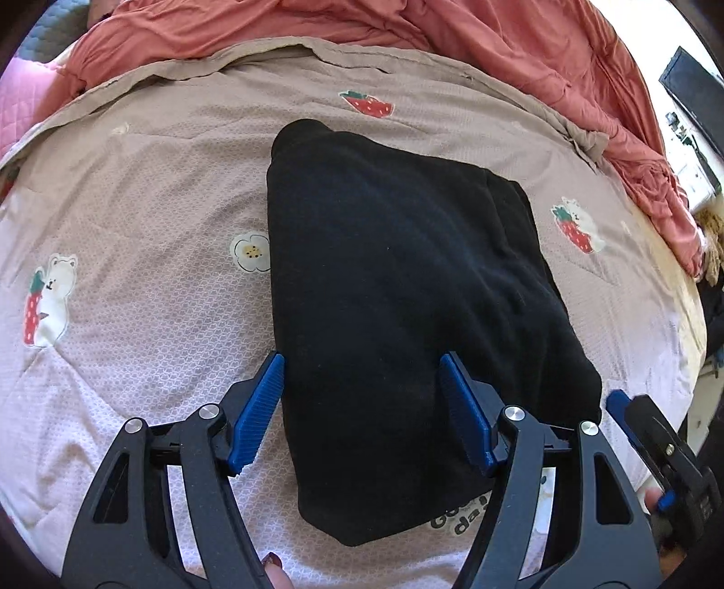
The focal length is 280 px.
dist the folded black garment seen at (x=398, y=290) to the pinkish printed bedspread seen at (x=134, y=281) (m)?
It comes to 0.18 meters.
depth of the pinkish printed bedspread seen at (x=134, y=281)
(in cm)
Maybe 15 centimeters.
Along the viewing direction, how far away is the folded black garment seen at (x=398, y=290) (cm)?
I'd estimate 13 centimeters.
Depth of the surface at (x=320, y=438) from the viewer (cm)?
About 11 centimeters from the camera.
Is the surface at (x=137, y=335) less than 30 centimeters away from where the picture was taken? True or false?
true
